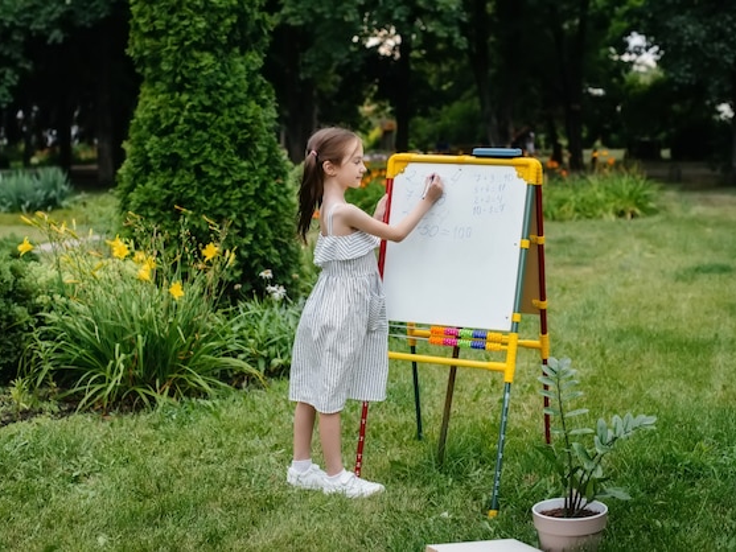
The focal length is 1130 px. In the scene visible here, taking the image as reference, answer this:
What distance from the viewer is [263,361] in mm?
7122

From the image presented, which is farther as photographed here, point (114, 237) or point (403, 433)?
point (114, 237)

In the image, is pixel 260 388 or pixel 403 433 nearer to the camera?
pixel 403 433

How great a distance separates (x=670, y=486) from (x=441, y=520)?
3.43ft

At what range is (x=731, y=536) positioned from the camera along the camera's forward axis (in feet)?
14.2

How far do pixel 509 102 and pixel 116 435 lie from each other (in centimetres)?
2697

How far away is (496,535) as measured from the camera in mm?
4420

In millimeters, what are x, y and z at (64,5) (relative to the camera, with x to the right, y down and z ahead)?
(-6938, -6169, 25815)

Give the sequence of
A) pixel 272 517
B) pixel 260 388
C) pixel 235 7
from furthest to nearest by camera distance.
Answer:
pixel 235 7
pixel 260 388
pixel 272 517

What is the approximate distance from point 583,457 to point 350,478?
4.08 ft

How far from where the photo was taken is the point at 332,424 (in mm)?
4960

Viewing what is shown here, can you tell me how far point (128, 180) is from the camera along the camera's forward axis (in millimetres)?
8223

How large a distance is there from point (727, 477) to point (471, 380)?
241 cm

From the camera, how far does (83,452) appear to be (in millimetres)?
5524

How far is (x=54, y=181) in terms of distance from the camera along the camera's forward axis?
19332 mm

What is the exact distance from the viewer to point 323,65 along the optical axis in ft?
85.8

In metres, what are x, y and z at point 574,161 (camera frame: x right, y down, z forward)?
(5.23, -2.90, 28.86)

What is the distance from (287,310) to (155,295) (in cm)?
127

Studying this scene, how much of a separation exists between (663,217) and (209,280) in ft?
40.4

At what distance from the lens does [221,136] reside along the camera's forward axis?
8020 millimetres

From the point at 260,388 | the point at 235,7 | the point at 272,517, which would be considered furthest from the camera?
the point at 235,7

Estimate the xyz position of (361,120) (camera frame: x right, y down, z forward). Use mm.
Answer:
(-285, -6682, 48812)

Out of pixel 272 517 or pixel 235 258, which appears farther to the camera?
pixel 235 258
